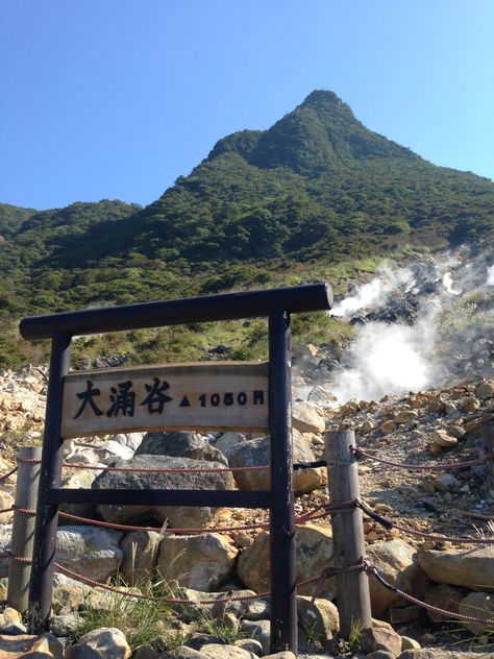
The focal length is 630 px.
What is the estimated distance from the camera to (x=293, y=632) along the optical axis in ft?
10.1

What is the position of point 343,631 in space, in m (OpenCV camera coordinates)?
(0.51, 1.58, 3.29)

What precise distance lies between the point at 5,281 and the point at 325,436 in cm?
3701

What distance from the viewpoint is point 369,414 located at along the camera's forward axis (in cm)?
1022

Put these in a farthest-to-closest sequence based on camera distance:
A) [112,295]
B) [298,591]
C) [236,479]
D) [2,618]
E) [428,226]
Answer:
[428,226] → [112,295] → [236,479] → [298,591] → [2,618]

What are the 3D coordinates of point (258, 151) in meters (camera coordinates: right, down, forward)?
(1.37, -20.29, 71.69)

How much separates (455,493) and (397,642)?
11.3ft

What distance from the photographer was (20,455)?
12.9ft

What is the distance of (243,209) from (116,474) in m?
44.3

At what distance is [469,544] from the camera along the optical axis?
192 inches

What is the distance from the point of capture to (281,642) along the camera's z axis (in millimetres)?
3037

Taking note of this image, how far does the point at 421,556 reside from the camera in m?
4.07

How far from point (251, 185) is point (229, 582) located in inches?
2183

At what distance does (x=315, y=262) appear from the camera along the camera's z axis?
34.8m

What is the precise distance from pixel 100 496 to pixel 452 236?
37.4 meters

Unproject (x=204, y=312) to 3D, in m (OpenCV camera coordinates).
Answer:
(-0.24, -0.10, 3.55)

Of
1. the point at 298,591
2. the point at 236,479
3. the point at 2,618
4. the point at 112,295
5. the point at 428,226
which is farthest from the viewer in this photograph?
the point at 428,226

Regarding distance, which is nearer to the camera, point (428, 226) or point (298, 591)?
point (298, 591)

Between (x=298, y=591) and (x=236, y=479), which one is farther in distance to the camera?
(x=236, y=479)

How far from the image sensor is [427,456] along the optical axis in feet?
24.9

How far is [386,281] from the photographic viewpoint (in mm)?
30328

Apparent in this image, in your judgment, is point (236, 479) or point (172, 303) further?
point (236, 479)

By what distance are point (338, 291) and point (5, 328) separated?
46.3 feet
